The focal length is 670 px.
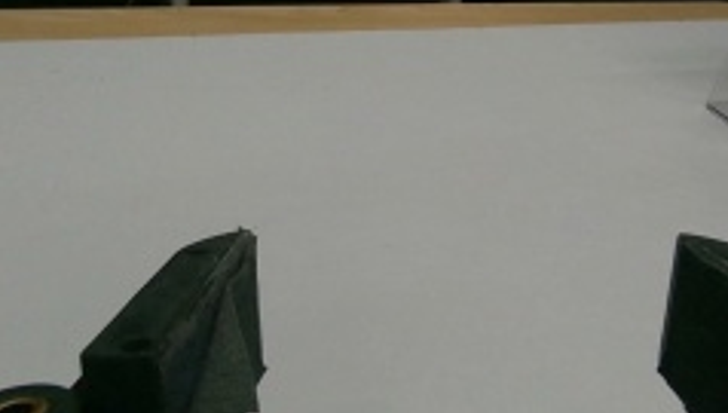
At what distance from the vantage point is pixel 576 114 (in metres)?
0.389

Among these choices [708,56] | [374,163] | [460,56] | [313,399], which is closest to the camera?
[313,399]

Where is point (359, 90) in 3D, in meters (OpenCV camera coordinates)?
(-0.002, -0.065, 0.379)

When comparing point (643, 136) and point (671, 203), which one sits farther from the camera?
point (643, 136)

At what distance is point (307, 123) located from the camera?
0.342 m

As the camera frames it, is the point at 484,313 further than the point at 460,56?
No

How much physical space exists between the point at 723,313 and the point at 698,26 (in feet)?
1.837

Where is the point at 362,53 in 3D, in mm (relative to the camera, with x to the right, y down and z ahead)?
(0, -95, 421)

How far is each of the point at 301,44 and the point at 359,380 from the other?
10.34 inches

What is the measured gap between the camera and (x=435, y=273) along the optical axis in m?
0.260

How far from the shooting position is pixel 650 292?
0.872ft

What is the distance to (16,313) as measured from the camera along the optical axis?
0.721 feet

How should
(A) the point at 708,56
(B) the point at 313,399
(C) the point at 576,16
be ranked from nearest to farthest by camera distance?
(B) the point at 313,399
(A) the point at 708,56
(C) the point at 576,16

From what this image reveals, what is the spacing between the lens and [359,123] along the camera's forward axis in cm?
34.9

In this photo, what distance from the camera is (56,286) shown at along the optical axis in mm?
231

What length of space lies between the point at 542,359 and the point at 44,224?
192 mm

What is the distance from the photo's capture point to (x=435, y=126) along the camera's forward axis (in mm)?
357

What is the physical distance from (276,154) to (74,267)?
10.8 cm

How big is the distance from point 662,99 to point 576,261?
0.663 ft

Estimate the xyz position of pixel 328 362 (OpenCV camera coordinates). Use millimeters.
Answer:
(-11, 52, 218)

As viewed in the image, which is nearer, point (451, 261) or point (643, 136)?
point (451, 261)

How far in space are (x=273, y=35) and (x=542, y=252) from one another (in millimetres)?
236

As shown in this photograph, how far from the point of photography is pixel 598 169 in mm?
340
